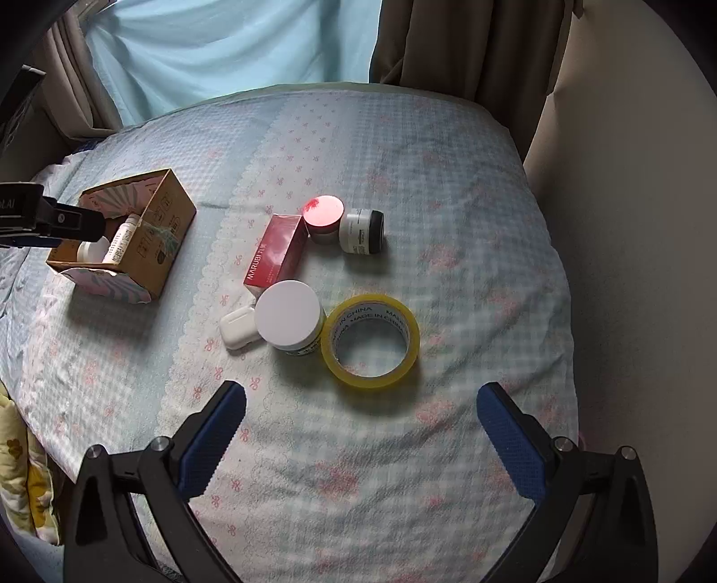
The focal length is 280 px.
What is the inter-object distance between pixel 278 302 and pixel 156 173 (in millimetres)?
309

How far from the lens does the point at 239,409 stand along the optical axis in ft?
0.348

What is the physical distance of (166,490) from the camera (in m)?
0.048

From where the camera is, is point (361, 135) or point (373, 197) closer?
point (373, 197)

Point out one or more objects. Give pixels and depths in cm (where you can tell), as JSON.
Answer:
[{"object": "white-lidded green jar", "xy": [289, 321], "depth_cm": 26.5}, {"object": "red-lidded jar", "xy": [323, 218], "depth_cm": 32.8}, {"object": "wall", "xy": [628, 224]}, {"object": "white earbud case", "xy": [237, 329], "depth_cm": 30.1}, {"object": "black lid", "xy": [376, 232], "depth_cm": 30.9}, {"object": "red MARUBI carton", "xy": [275, 255], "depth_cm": 30.6}]

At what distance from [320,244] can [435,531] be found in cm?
37.6

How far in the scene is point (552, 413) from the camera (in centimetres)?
25.9

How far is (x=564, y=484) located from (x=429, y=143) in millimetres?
536

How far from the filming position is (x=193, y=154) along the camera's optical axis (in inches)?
18.24

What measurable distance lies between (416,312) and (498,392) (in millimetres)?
219

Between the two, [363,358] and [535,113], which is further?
[535,113]

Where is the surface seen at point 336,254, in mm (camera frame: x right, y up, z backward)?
(-29, 65, -350)

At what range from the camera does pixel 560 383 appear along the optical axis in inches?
10.77

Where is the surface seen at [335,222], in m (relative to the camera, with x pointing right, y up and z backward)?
(-0.029, 0.102, -0.326)

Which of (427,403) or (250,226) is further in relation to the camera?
(250,226)

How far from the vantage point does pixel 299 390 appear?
28.7 centimetres

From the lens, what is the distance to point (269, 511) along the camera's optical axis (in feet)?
0.746

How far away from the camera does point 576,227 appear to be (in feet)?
1.466
